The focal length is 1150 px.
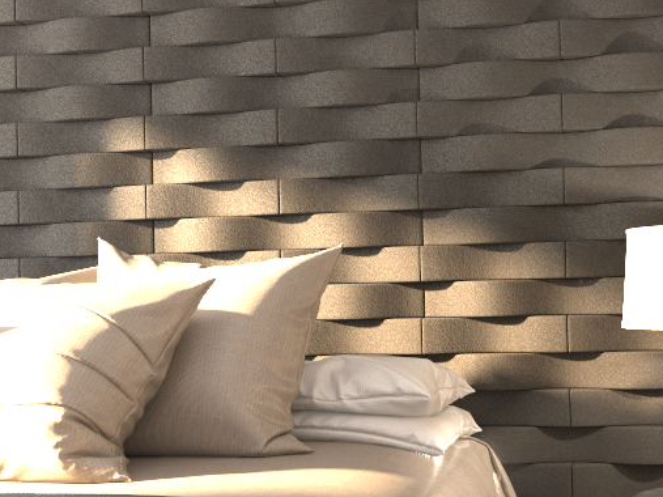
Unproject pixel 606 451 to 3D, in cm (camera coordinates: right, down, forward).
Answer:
(73, 54, 301)

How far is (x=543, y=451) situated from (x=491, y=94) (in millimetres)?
979

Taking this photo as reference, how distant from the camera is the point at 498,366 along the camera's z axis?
3.08 metres

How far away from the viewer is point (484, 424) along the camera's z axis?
10.2ft

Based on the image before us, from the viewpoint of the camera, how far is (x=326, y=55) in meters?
3.27

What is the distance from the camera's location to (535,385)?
3.07 metres

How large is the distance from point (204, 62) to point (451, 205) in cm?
84

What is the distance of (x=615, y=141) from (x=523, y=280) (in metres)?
0.45

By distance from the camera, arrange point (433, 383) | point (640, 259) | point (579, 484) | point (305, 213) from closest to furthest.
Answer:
point (640, 259) < point (433, 383) < point (579, 484) < point (305, 213)

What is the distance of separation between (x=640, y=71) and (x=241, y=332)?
50.1 inches

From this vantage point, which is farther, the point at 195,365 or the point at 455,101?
the point at 455,101

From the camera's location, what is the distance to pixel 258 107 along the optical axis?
3.32 metres

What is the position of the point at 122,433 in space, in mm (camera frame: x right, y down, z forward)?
(-424, 379, 2405)

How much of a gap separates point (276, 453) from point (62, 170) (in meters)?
1.34

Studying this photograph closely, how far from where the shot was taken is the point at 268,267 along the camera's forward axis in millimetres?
2715

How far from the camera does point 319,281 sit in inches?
108

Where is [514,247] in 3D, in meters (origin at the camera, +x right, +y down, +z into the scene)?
(0.50, 0.00, 3.11)

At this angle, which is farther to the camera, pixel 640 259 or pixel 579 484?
pixel 579 484

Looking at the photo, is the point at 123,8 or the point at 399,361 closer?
the point at 399,361

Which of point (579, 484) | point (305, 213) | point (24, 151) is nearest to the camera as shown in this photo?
point (579, 484)

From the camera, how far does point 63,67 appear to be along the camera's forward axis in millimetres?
3498

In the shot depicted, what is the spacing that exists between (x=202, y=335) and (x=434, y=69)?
1.08 meters

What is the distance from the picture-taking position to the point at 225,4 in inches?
133
